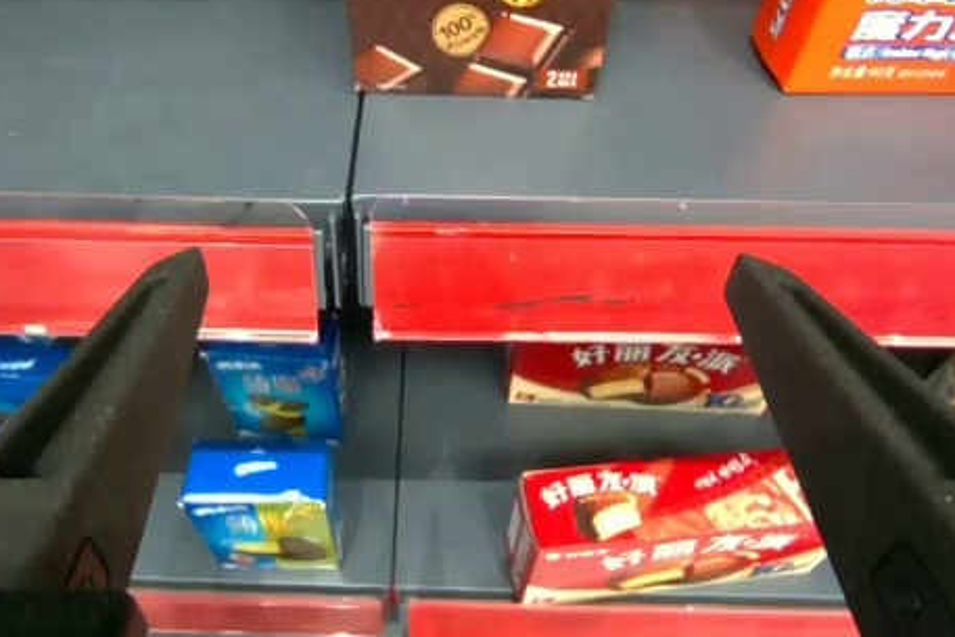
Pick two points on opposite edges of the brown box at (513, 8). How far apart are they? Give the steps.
Physical size ~ 8.9 cm
Endpoints: (350, 8), (611, 8)
Apparent size = 611 - 350 = 261 px
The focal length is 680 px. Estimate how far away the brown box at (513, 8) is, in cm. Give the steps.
Depth = focal length * physical size / apparent size = 680 * 8.9 / 261 = 23.2 cm
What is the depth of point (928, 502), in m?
0.07
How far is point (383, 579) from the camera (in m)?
0.53
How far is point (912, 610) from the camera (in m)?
0.08
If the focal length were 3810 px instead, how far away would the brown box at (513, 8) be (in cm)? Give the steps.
Depth = focal length * physical size / apparent size = 3810 * 8.9 / 261 = 129.9 cm
